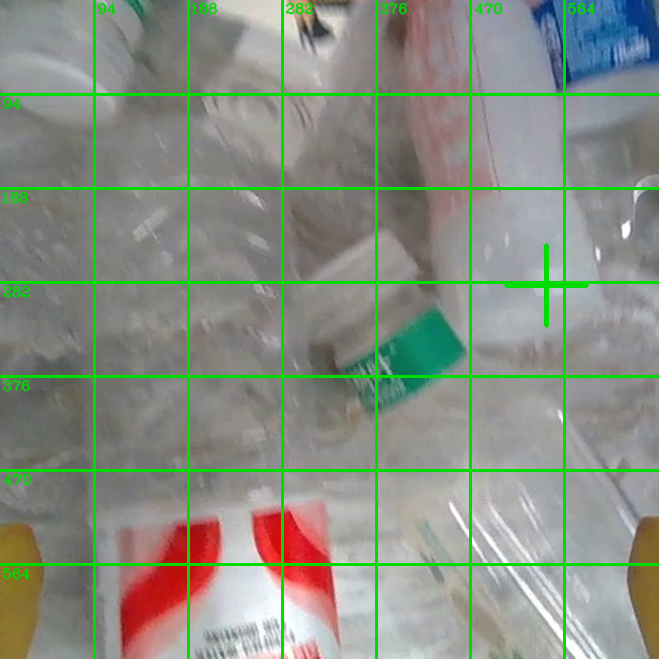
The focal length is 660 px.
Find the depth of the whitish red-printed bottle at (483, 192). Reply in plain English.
Approximately 214 millimeters.
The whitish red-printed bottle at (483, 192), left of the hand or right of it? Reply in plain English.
right
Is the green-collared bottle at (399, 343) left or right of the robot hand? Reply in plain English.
Right, that's it.
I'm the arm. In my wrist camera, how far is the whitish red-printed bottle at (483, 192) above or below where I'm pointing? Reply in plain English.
Offset is 14 millimeters up.
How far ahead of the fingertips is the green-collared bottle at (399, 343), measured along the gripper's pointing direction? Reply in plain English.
107 millimeters in the pointing direction.
